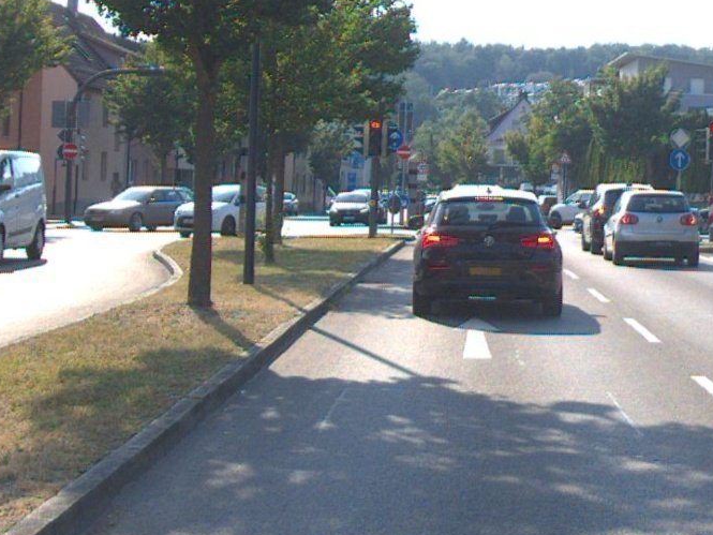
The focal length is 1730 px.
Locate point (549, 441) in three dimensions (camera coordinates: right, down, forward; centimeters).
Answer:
(115, 99, 1031)

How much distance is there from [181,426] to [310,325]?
8.13 m

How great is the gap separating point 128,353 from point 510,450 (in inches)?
188

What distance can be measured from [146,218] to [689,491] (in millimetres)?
50480

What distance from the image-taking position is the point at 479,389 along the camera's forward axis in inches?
512

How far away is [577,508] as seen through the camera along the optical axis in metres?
8.36

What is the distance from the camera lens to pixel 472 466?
9525mm

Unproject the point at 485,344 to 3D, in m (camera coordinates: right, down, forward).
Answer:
(1.24, 0.70, 16.63)

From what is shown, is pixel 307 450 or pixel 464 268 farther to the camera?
pixel 464 268

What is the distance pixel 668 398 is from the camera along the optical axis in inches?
484

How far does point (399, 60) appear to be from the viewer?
3911 centimetres

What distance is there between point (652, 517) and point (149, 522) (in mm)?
2305

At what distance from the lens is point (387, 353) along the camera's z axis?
616 inches

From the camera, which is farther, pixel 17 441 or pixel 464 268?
pixel 464 268

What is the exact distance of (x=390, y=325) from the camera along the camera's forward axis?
61.4 ft

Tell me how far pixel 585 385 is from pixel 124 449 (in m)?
5.03

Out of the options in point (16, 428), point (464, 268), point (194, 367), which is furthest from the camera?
point (464, 268)

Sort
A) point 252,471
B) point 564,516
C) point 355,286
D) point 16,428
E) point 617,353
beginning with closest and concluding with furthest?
point 564,516, point 252,471, point 16,428, point 617,353, point 355,286

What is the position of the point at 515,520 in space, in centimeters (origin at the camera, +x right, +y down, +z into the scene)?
(73, 111, 797)

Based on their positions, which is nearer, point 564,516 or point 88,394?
point 564,516

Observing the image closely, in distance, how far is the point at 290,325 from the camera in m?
17.1

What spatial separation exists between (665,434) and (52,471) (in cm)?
395

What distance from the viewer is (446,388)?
13066mm
